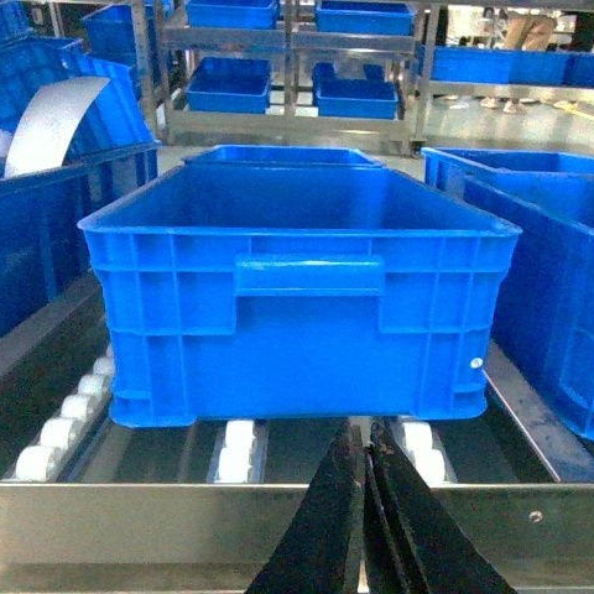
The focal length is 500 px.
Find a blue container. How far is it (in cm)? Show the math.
Position in the image: (331, 287)
Edges: (105, 298), (497, 287)
Apparent span = sqrt((497 - 105)^2 + (298 - 287)^2) = 392 px
Real span: about 29.0 cm
Depth = focal length * real span / apparent span = 500 * 29.0 / 392 = 37.0 cm
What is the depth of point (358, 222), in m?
0.782
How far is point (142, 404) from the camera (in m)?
0.391
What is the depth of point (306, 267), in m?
0.338
